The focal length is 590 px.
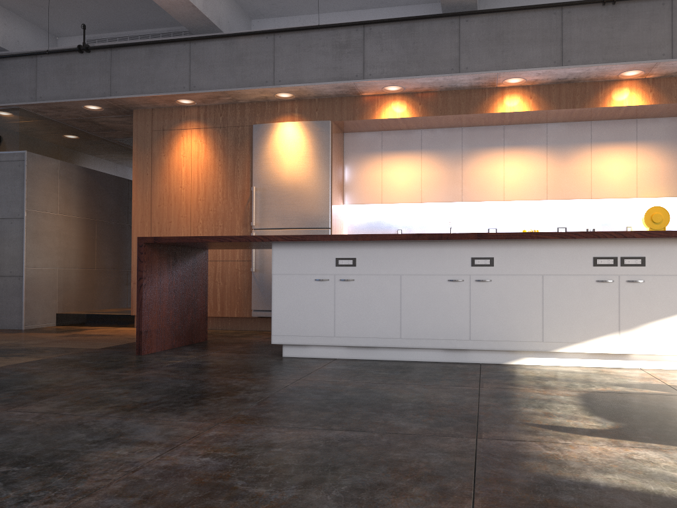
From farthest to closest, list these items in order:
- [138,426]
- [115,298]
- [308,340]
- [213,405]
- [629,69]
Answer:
1. [115,298]
2. [629,69]
3. [308,340]
4. [213,405]
5. [138,426]

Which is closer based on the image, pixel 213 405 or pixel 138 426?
pixel 138 426

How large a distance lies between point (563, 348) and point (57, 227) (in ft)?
21.1

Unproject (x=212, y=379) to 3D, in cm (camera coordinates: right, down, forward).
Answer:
(-94, 70, 364)

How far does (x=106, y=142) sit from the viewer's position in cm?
882

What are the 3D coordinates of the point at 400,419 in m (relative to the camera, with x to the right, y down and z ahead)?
(0.17, 0.69, 2.63)

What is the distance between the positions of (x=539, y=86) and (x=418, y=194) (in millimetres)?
1805

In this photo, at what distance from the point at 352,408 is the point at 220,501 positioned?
1234 mm

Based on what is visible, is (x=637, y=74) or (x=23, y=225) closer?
(x=637, y=74)

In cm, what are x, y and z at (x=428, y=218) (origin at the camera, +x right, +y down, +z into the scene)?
(81, -60, 730)

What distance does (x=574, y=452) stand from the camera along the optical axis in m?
2.15

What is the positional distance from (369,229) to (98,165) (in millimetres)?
4299

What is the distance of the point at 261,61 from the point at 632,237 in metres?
4.35

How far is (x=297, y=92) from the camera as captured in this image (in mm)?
6580

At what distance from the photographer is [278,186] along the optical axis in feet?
22.4

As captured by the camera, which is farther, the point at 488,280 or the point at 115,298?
the point at 115,298

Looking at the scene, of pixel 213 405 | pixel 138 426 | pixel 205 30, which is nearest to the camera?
pixel 138 426

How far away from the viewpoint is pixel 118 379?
3.63 metres

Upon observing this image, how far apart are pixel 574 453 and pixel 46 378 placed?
3.13 m

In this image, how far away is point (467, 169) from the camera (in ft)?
22.9

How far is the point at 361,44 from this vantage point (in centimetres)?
621

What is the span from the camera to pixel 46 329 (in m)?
6.98

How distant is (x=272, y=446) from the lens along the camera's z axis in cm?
221
